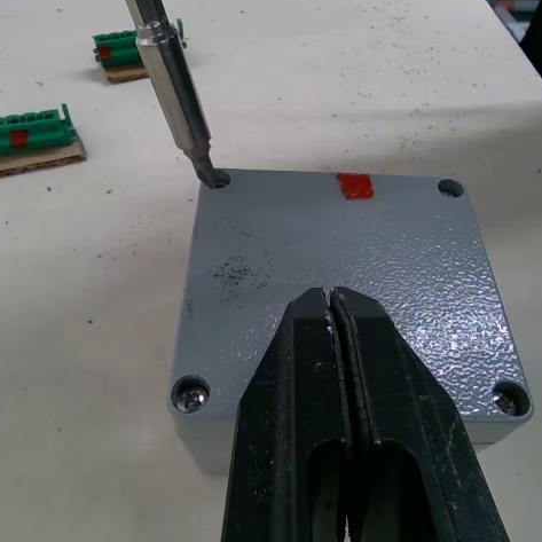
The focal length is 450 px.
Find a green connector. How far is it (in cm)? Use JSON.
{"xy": [33, 130], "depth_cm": 19.4}
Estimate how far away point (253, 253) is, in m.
0.115
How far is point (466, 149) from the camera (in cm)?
22.9
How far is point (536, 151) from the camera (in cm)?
23.2
